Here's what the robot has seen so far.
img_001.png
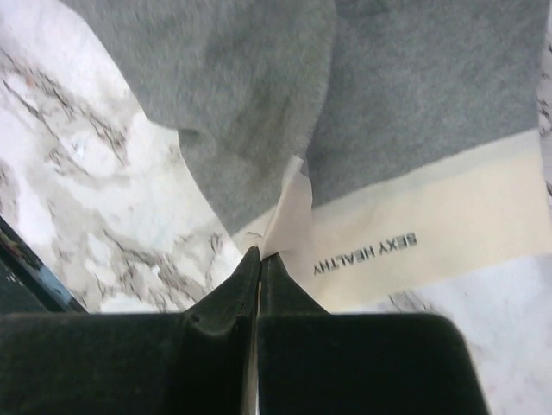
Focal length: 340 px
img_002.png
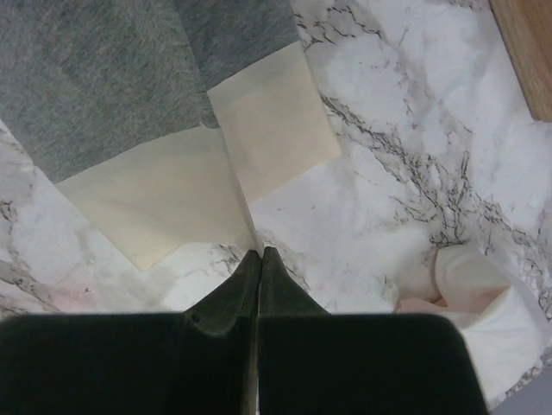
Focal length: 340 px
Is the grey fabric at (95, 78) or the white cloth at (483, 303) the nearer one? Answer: the grey fabric
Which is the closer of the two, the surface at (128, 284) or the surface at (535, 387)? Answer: the surface at (128, 284)
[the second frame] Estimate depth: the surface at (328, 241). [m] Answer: 0.249 metres
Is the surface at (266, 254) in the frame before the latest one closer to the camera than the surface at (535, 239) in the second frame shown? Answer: yes
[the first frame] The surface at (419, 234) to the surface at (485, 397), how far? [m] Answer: 0.130 metres
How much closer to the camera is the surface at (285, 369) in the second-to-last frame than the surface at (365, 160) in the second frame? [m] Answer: 0.199 metres
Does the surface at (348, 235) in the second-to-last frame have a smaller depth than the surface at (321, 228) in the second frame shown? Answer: yes
